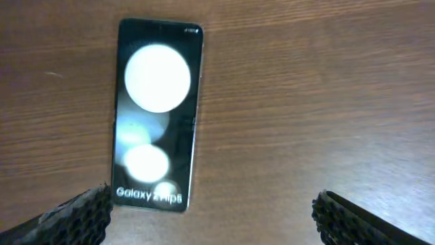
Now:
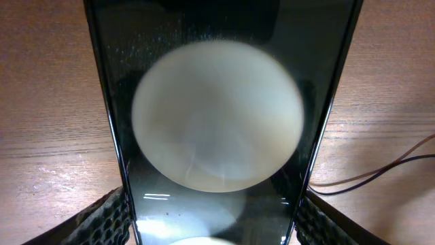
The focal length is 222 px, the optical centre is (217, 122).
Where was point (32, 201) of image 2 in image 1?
out of view
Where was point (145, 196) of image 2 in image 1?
moved
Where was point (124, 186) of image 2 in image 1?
on the gripper
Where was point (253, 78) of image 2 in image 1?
out of view
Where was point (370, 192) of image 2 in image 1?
out of view
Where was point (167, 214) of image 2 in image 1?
moved
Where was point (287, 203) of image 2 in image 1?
moved
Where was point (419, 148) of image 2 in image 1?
out of view
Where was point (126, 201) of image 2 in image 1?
on the gripper
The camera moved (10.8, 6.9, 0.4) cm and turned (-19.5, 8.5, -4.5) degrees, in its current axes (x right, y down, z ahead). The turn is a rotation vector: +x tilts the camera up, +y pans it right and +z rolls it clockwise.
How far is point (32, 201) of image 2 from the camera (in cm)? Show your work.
Match in image 1: out of view, so can't triangulate
Depth ≈ 28.7 cm
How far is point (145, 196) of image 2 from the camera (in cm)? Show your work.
Match in image 1: it moved, so can't triangulate
Depth ≈ 8.7 cm
